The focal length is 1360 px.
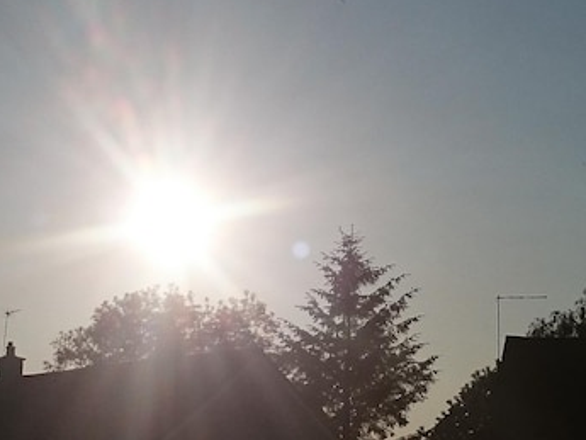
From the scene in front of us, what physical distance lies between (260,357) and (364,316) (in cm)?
2090

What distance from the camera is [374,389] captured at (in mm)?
66267

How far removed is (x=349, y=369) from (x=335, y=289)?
13.4 ft

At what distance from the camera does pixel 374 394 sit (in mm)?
66328

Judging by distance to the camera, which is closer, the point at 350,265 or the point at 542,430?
the point at 542,430

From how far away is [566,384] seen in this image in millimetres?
48754

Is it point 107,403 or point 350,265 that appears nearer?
point 107,403

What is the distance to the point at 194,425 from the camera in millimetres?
43796

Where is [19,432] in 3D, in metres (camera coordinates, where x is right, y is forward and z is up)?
(-9.49, 47.25, -7.37)

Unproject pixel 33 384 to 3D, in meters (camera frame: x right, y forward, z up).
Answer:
(-9.74, 51.01, -6.18)

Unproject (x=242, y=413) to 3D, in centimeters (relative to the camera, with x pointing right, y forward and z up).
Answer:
(-171, 4575, -652)

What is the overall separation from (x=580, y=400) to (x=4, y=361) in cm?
2232

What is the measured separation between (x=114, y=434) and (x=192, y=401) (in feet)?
8.99

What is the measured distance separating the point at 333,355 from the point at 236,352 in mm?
19879

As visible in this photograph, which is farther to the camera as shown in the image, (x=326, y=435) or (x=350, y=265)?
(x=350, y=265)

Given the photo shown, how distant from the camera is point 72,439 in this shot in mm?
44734

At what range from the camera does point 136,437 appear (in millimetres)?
42966

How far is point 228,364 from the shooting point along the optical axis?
46760 millimetres

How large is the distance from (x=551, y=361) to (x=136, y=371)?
1521 centimetres

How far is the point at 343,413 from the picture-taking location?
66.5 m

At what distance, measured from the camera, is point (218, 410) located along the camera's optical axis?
44.9 meters
